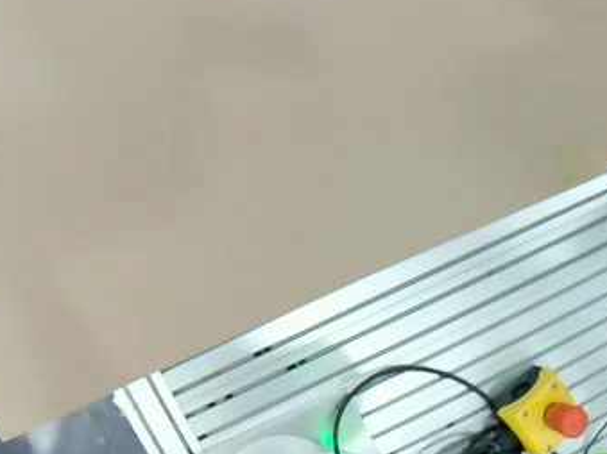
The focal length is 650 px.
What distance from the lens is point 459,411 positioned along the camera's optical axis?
28.67 inches

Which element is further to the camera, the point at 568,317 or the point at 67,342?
the point at 568,317

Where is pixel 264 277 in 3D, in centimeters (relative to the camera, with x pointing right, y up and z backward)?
(-3.5, -4.4, -56.3)

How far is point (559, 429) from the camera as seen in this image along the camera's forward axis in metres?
0.635

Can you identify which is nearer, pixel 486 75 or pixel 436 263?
pixel 486 75

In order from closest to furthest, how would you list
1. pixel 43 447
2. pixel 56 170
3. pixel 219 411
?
1. pixel 56 170
2. pixel 219 411
3. pixel 43 447

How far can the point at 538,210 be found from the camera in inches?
28.26

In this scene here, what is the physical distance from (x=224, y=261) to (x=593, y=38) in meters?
0.406

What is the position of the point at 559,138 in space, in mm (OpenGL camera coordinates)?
(236, 87, -573)

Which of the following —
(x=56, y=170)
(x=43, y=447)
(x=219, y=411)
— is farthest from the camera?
(x=43, y=447)

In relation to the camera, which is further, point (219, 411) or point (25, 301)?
point (219, 411)

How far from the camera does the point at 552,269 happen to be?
2.378ft

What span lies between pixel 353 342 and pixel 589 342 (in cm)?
29.6

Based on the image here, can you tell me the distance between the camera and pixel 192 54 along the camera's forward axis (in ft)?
1.797

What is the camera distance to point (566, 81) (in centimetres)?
57.1

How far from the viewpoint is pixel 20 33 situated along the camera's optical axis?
53.5 cm

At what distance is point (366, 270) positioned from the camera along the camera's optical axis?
568 mm

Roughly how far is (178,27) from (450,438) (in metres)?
0.543

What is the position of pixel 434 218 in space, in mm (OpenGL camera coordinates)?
(115, 8, -570)

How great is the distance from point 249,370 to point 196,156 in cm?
27.2

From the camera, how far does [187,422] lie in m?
0.710

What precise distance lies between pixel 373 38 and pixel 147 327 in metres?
0.320

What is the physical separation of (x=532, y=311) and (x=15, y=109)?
0.596 metres
